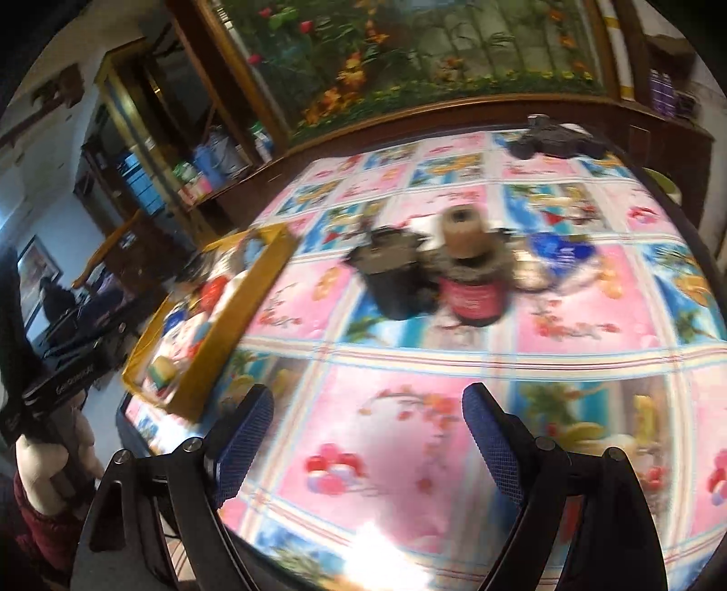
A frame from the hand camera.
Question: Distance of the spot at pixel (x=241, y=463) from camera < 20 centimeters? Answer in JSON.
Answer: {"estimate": true}

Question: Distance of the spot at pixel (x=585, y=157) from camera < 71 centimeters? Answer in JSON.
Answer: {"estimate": true}

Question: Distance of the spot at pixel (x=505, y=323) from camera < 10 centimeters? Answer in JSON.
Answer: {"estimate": false}

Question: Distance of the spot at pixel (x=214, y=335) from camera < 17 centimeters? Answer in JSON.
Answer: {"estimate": false}

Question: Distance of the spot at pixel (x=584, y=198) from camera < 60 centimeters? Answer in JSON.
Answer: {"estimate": true}

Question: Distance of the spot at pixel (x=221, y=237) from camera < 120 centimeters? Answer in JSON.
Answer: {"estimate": false}

